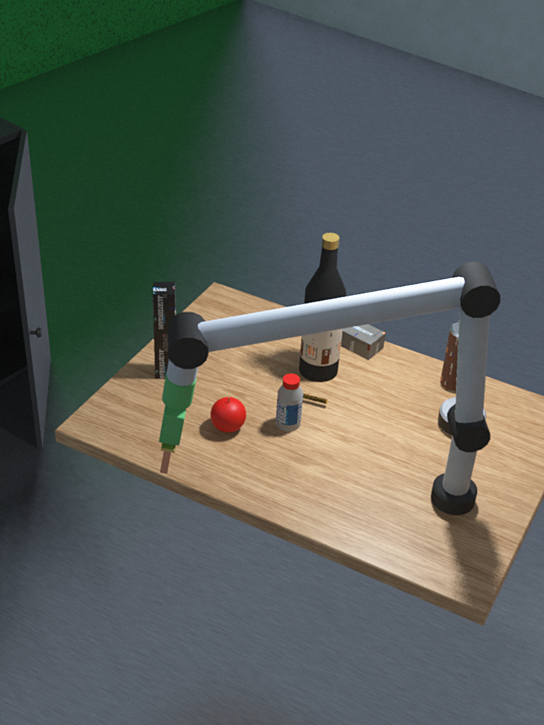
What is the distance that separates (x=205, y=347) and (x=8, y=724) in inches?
50.49

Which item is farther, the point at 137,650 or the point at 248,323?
the point at 137,650

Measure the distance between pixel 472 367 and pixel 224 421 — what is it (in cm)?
48.6

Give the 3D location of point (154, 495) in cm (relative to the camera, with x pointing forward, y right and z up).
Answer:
(290.9, -32.1, -36.6)

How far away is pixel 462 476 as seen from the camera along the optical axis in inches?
68.39

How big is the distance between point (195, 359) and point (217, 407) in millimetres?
395

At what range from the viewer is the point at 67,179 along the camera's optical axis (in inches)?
167.99

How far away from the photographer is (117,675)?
2.45 meters

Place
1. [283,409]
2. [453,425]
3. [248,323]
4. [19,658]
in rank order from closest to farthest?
[248,323] → [453,425] → [283,409] → [19,658]

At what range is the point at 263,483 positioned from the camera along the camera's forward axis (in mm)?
1813

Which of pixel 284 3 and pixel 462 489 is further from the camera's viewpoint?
pixel 284 3

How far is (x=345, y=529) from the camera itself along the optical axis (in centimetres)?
173.8

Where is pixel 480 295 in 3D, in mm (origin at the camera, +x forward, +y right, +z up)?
(1499, 294, 94)

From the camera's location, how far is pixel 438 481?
70.40 inches

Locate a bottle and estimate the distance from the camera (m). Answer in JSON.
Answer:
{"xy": [326, 344], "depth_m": 1.980}

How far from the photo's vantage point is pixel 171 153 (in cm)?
448.4

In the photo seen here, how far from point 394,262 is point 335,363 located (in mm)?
1936

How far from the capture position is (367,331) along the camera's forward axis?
6.903 feet
